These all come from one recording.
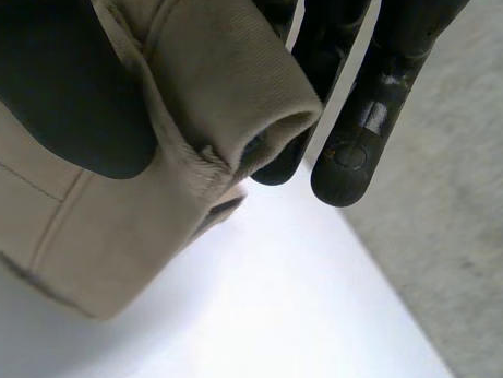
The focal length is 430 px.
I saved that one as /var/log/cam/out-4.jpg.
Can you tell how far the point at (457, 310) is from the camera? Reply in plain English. Its depth is about 64.3 cm.
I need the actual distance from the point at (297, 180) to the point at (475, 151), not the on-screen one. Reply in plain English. About 24.2 cm apart.
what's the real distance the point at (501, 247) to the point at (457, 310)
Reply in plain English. Roughly 10.8 cm.
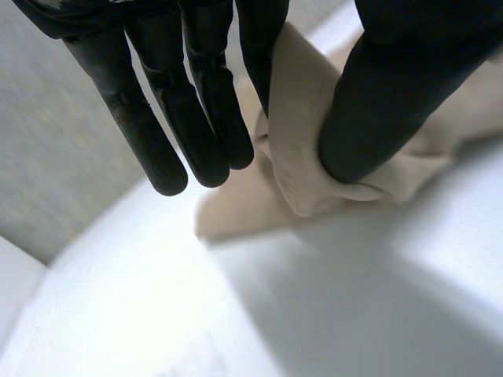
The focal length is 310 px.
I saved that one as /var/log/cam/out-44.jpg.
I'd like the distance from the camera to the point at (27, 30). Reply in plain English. Roughly 57.1 cm from the viewpoint.
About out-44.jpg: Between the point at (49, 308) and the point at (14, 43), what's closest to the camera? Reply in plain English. That would be the point at (49, 308).
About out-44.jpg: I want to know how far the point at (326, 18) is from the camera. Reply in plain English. It's 77.7 cm away.
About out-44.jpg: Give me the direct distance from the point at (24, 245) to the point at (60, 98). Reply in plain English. Roughly 33.0 cm in a straight line.
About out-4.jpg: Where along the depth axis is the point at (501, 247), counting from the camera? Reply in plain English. I'd say 61.3 cm.
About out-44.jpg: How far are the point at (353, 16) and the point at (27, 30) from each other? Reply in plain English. Estimated: 64.9 cm.
